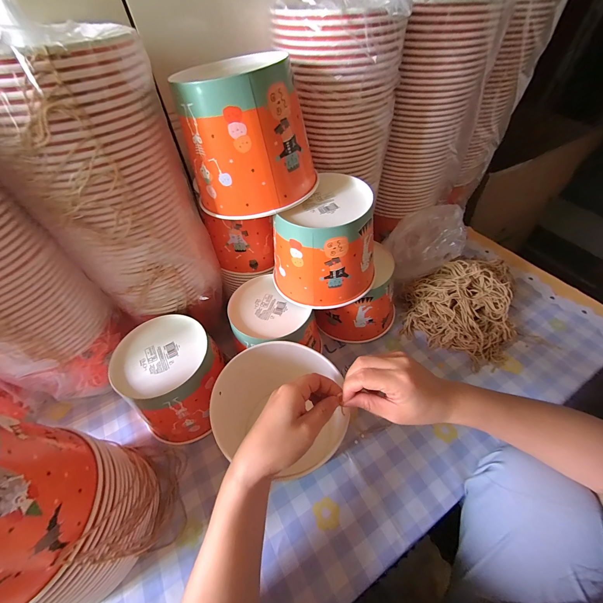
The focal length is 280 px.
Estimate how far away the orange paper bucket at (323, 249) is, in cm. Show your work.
Edges: (324, 172), (324, 309)
Actual size ≈ 20.0 cm
Apparent size = 309 − 172 = 137 px
Depth = focal length × actual size ÷ apparent size = 280 × 20.0 ÷ 137 = 40.9 cm
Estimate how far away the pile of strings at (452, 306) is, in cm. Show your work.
Edges: (402, 329), (515, 330)
Actual size ≈ 21.1 cm
Apparent size = √((515 − 402)² + (330 − 329)²) = 113 px
Depth = focal length × actual size ÷ apparent size = 280 × 21.1 ÷ 113 = 52.3 cm
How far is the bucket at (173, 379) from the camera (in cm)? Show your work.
Edges: (169, 314), (170, 444)
Actual size ≈ 19.7 cm
Apparent size = √((170 − 169)² + (444 − 314)²) = 130 px
Depth = focal length × actual size ÷ apparent size = 280 × 19.7 ÷ 130 = 42.4 cm
